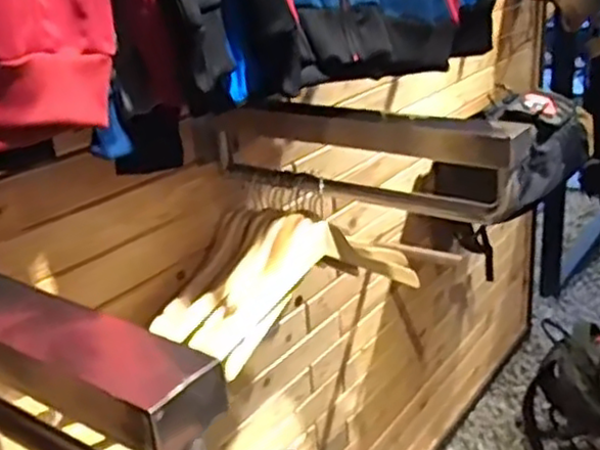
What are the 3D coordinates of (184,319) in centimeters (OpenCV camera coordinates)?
(-16.3, 13.4, 101.3)

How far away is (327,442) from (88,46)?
1.15m

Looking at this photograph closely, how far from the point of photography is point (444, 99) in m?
1.85

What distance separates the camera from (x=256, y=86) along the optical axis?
2.487 ft

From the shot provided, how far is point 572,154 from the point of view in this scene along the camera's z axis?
1.69 meters

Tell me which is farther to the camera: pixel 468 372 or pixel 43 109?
pixel 468 372

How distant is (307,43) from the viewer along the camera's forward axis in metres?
0.83

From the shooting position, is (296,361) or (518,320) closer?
(296,361)

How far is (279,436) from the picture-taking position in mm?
1373

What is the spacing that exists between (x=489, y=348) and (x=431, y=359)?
350mm

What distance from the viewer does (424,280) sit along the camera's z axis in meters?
1.82

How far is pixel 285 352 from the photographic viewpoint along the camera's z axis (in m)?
1.35

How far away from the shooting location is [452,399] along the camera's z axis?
207.1 centimetres

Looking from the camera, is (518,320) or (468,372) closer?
(468,372)

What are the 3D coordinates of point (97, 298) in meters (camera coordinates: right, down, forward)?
(-0.292, 0.106, 1.042)

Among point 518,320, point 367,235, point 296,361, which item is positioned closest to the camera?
point 296,361

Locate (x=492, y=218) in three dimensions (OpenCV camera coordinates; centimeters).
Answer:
(23.0, -0.8, 84.3)

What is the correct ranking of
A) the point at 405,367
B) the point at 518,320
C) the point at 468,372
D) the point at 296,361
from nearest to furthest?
the point at 296,361, the point at 405,367, the point at 468,372, the point at 518,320

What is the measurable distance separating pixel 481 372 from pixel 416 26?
1526 millimetres

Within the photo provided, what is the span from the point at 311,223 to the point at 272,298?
0.399 feet

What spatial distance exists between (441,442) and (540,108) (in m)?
1.00

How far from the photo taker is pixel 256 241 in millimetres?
1060

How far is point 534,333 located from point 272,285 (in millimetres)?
1790
